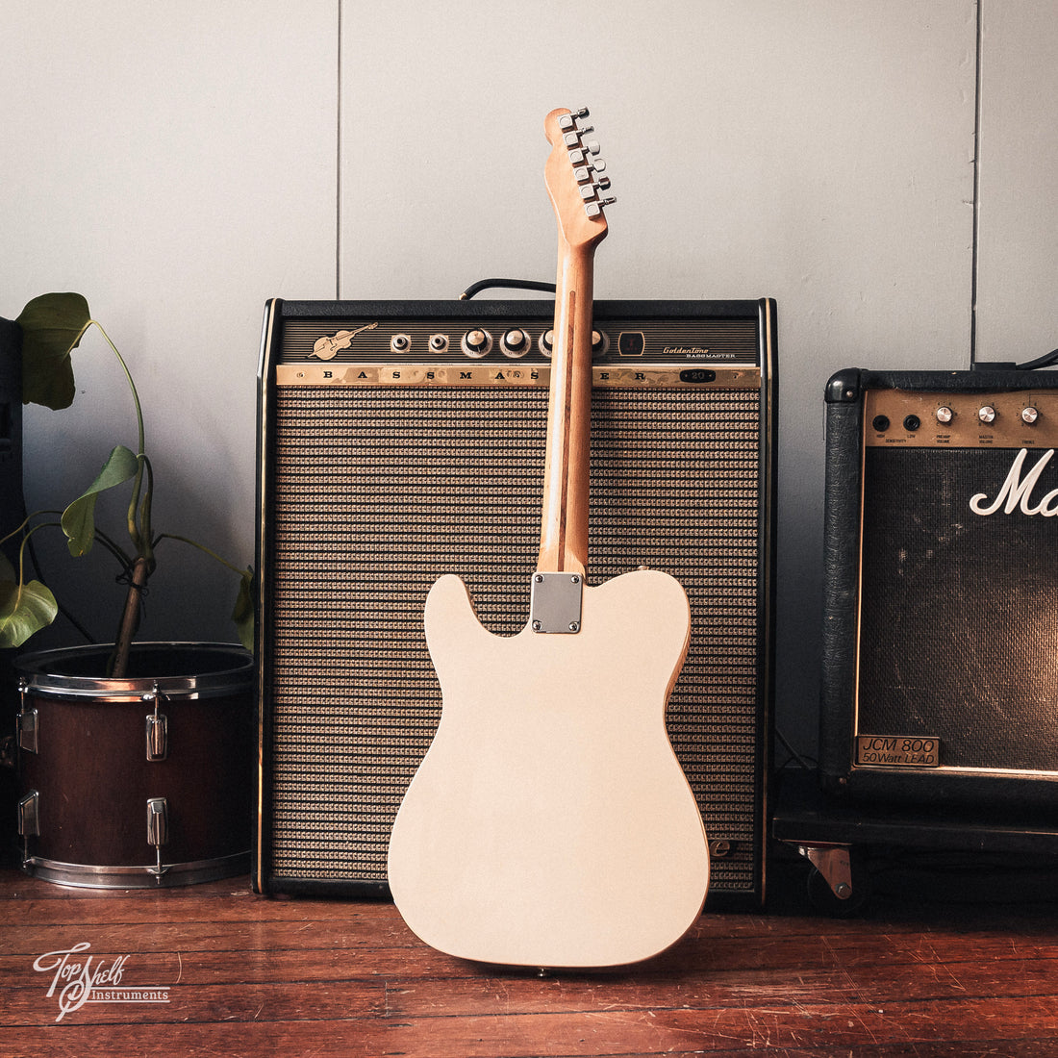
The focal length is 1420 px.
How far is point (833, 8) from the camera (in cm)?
203.1
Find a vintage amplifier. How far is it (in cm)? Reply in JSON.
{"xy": [468, 507], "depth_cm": 172.0}
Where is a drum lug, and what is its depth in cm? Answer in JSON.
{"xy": [158, 832], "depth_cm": 173.4}
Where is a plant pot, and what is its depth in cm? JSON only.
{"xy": [136, 764], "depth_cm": 173.4}
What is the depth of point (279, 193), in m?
2.064
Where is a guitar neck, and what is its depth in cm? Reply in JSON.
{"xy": [571, 342], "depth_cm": 165.5}
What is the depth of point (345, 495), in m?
1.733
